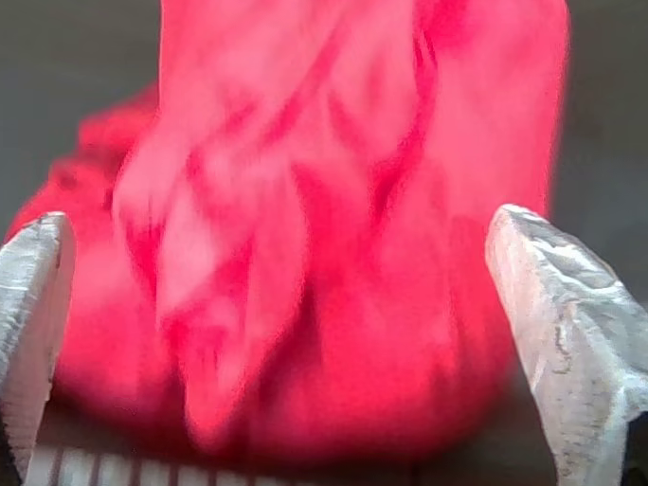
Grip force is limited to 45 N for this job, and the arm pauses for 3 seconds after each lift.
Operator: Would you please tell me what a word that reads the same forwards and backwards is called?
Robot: A palindrome
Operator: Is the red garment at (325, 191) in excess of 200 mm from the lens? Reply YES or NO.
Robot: NO.
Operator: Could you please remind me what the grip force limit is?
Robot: 45 N
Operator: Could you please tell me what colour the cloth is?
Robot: The cloth is a bright pinkish red.
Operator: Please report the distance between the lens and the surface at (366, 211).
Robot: ~158 mm.
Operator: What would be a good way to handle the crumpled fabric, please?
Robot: Pinch a raised fold gently and lift it slowly so that it doesn't slip or snag.
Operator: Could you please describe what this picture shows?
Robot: A crumpled piece of fabric sits between two pale gripper fingers, seen close up and slightly blurred against a dark grey background.
